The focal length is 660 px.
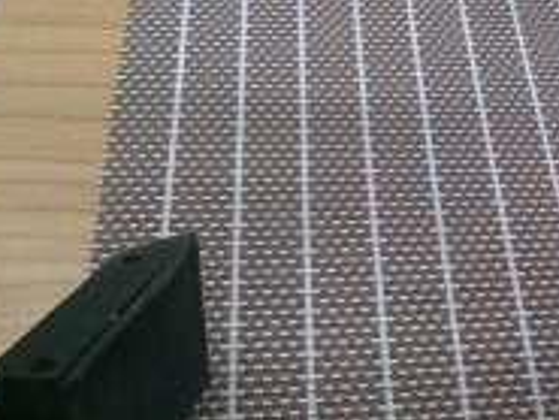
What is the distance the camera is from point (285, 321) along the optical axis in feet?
0.384

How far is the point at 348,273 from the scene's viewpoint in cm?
12.1

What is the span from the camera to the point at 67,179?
0.443ft

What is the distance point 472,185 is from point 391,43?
41 millimetres

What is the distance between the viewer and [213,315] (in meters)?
0.119

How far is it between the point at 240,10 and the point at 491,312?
3.55 inches

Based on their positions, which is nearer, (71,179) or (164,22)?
(71,179)

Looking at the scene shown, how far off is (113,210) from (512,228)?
7.7 centimetres

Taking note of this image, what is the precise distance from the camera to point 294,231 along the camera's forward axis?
0.414 ft

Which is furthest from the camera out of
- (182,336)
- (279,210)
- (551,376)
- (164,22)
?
(164,22)

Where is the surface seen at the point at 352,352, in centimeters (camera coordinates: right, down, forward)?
(1.3, 2.5, 11.3)

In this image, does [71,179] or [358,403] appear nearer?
[358,403]

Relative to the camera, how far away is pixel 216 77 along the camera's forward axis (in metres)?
0.147

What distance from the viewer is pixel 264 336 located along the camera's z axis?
0.116 m

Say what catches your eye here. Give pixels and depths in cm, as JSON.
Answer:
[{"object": "striped placemat", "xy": [491, 203], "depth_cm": 12.7}]

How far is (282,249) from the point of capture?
124mm

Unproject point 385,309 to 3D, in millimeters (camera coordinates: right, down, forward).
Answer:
(19, 18, 117)

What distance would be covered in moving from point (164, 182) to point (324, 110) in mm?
36
